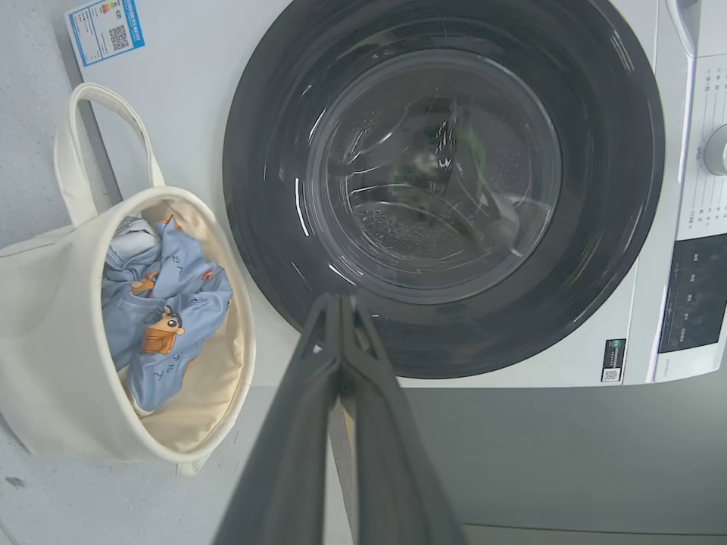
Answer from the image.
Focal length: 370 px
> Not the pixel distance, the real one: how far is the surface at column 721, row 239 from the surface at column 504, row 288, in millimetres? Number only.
248
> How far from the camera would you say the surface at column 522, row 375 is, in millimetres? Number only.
534
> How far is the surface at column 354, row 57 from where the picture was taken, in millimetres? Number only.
442
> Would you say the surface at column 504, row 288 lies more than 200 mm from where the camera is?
yep
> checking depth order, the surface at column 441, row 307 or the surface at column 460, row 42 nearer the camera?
surface at column 460, row 42
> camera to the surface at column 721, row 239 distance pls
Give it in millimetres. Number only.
426
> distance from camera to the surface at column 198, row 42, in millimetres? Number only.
477
